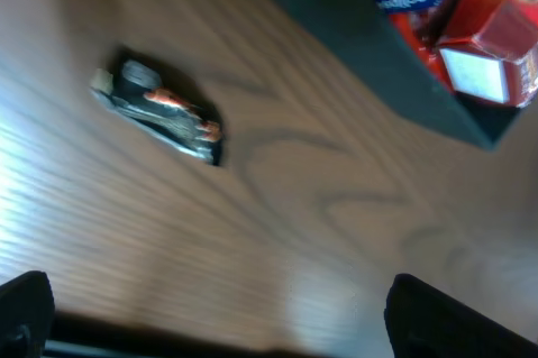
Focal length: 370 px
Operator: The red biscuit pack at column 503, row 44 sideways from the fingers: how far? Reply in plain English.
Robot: Relative to the jaws, the side-to-side position of the red biscuit pack at column 503, row 44 is 0.154 m right.
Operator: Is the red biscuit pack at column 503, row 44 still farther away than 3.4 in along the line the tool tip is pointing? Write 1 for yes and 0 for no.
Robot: 1
